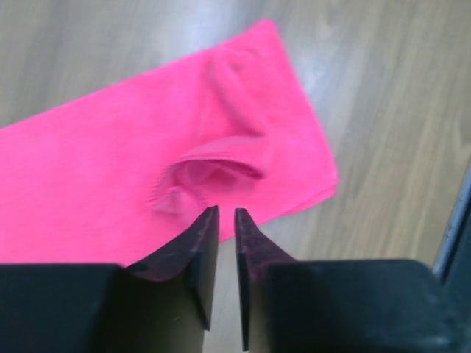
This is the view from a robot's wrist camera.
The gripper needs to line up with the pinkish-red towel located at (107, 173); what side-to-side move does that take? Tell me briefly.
10.0 centimeters left or so.
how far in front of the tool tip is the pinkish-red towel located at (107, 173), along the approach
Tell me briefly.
7.0 centimeters in the pointing direction.
